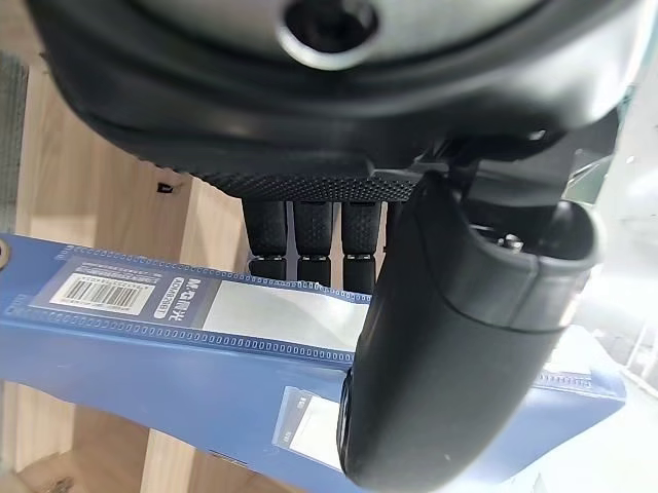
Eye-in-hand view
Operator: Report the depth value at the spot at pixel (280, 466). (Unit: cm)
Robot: Around 13.8 cm
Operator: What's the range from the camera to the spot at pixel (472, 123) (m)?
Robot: Around 0.048 m
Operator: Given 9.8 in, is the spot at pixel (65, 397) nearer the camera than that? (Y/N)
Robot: Y
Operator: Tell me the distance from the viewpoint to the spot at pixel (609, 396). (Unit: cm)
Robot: Around 10.5 cm
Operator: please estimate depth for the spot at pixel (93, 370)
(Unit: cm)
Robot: Around 12.0 cm
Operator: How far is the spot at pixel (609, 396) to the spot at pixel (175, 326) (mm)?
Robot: Around 150 mm
